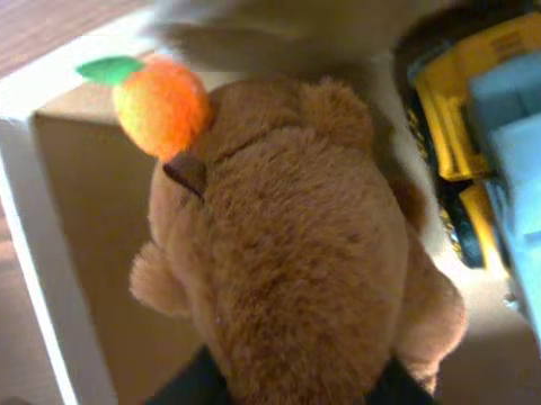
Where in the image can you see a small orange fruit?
(160, 104)
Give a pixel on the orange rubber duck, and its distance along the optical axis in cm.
I can't find the orange rubber duck in this picture.
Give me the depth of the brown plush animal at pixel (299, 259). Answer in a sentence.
Looking through the camera, the brown plush animal at pixel (299, 259) is about 7.0 centimetres away.
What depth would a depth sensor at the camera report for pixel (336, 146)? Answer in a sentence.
Pixel (336, 146) is at a depth of 7.9 centimetres.
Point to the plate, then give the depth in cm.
This photo doesn't show any plate.
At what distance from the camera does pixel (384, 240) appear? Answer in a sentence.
Relative to the camera, pixel (384, 240) sits at a depth of 7.3 centimetres.
